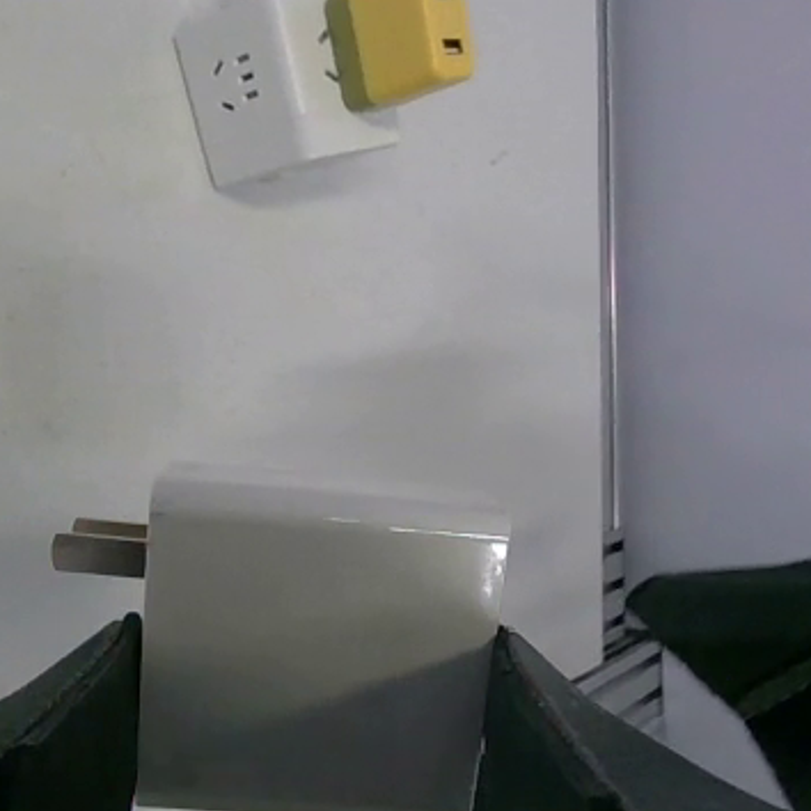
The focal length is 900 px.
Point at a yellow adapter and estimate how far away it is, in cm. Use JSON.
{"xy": [402, 35], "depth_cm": 31.2}
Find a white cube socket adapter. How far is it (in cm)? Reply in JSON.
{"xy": [317, 649], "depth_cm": 13.9}
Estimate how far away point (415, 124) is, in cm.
46.3
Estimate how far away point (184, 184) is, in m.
0.361
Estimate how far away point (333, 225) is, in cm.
42.4
